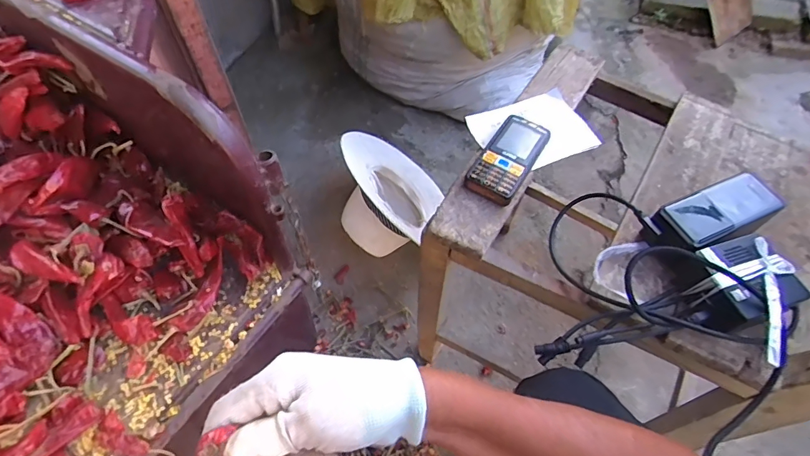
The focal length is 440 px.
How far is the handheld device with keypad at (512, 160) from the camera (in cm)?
52.8
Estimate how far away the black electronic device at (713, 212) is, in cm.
46.2
